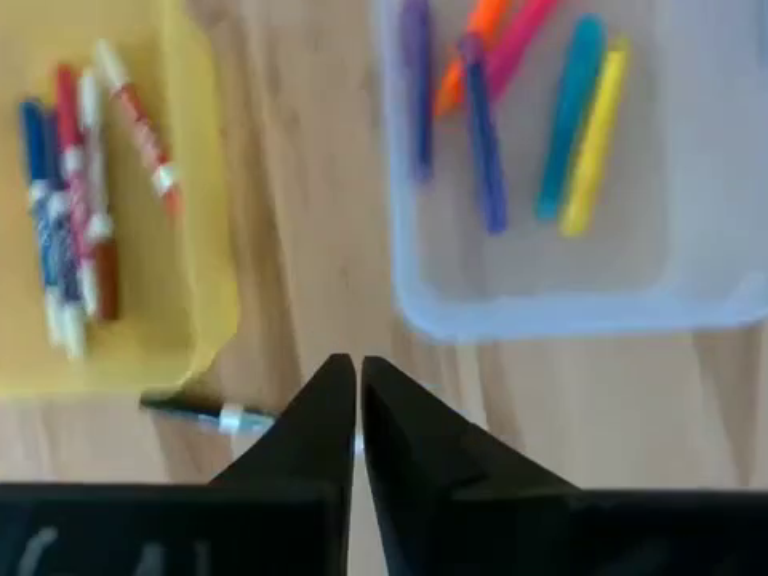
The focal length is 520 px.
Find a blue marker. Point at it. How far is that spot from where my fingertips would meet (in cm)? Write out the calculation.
Where the fingertips would meet: pixel (365, 385), depth ≈ 11.0 cm
Blue marker: pixel (31, 109), depth ≈ 28.0 cm
Forward = object depth - fingertip depth = 28.0 - 11.0 = 17.0 cm
Right of the fingertips ≈ -16.6 cm
Down from the fingertips ≈ -12.0 cm
Total distance = sqrt(forward^2 + right^2 + down^2) = sqrt(17.0^2 + (-16.6)^2 + (-12.0)^2) = 26.6 cm
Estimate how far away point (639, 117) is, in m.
0.227
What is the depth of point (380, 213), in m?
0.256
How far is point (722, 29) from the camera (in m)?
0.216
